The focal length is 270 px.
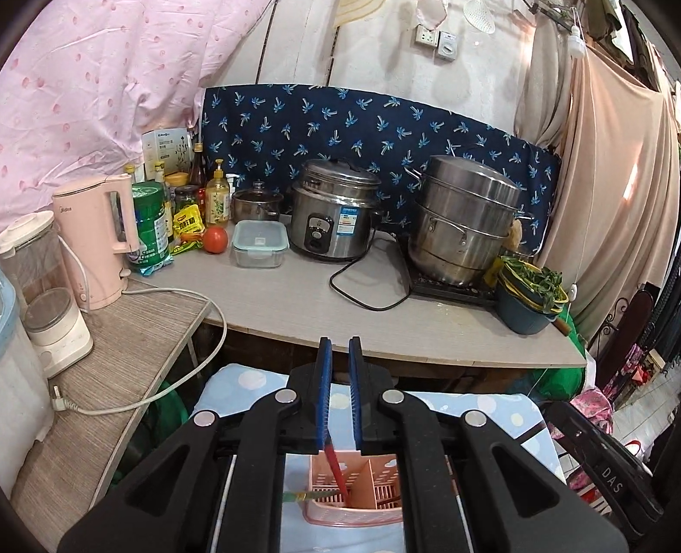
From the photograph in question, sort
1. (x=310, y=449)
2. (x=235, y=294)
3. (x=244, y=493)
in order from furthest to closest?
1. (x=235, y=294)
2. (x=310, y=449)
3. (x=244, y=493)

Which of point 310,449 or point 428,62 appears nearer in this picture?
point 310,449

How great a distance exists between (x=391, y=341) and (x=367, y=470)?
32.0 cm

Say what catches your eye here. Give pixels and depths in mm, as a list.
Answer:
- red chopstick (337,474): 206 mm
- rice cooker (335,219): 679 mm
- steel steamer pot (465,228): 580 mm
- pink perforated utensil basket (374,496): 193 mm
- green-tipped stick (307,496): 156 mm
- desk (296,305): 567 mm

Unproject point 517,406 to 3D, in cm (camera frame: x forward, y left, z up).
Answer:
(42.7, -37.7, -27.9)

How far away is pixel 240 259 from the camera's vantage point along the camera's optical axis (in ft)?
2.098

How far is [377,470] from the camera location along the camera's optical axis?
24.6 cm

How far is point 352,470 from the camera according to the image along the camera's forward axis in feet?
0.774

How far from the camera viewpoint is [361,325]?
1.801ft

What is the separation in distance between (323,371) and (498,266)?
30.77 inches

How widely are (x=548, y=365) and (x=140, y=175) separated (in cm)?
132.9

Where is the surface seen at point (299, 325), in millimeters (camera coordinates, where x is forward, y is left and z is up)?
(515, 81, -97)

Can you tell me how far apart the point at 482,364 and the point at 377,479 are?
1.202 feet

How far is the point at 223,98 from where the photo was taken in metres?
0.761

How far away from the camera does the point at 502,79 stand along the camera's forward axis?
73.5 cm

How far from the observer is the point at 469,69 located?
2.420 feet

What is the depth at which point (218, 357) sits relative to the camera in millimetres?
644

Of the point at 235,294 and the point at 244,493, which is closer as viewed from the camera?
the point at 244,493
